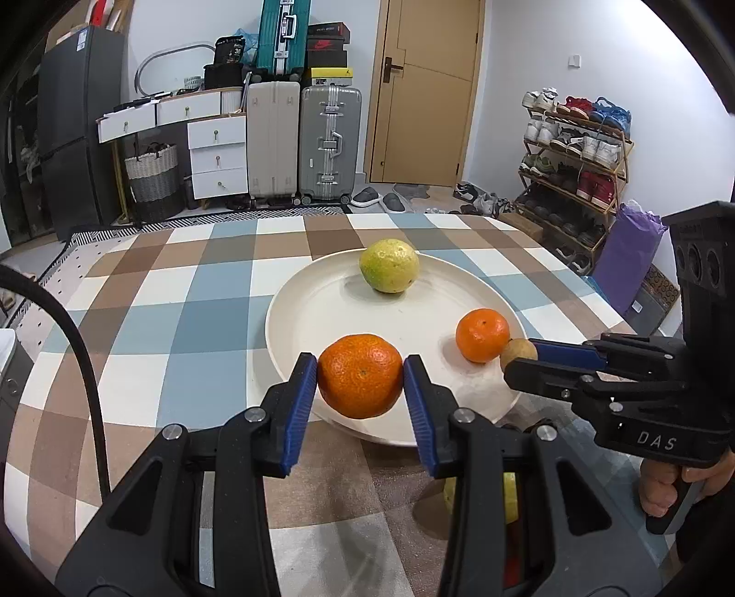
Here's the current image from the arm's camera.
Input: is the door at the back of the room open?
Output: No, the door is shut.
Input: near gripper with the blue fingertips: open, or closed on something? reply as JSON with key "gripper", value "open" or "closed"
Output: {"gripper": "closed"}
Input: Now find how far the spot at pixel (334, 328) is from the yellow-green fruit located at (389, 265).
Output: 3.0 inches
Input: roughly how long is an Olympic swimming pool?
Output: 50 metres
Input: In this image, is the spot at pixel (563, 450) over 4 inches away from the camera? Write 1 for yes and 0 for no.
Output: 0
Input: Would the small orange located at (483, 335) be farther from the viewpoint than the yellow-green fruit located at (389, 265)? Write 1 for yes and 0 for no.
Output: 0
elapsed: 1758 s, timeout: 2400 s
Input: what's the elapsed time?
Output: The elapsed time is 1758 s.
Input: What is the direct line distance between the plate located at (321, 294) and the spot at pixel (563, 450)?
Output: 9.5 inches
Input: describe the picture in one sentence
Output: A gripper with blue fingertips holds an orange over a checked tablecloth and a pale plate with more fruit, with a second gripper at the right and suitcases, a door and a shoe rack behind.
